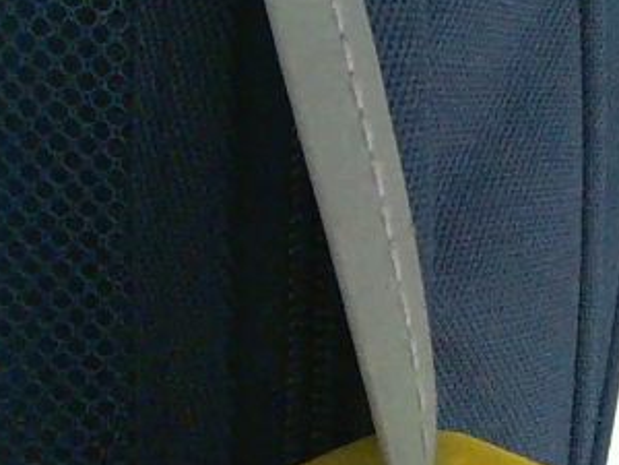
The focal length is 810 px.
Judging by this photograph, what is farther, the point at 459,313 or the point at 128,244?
the point at 459,313

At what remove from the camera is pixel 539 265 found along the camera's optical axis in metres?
0.131

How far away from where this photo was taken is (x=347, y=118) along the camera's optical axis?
0.067 m

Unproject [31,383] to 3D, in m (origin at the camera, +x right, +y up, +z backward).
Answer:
(-0.028, -0.015, -0.088)

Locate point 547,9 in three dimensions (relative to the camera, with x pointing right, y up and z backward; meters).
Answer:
(0.039, 0.037, -0.128)

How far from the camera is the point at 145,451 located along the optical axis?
3.65 inches

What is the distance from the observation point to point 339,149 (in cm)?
6.8

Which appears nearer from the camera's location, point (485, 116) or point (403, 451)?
point (403, 451)

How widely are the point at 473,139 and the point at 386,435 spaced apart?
6.0 centimetres

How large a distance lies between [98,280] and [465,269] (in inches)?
2.16

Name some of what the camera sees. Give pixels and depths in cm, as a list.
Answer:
- grey strap (345, 91): 6.7 cm

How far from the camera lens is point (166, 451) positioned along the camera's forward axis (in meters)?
0.094

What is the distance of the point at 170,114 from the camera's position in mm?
90

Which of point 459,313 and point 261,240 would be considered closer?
point 261,240

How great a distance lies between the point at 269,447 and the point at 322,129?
0.044m

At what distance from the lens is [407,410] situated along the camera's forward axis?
0.071m

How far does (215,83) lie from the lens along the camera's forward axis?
92 millimetres
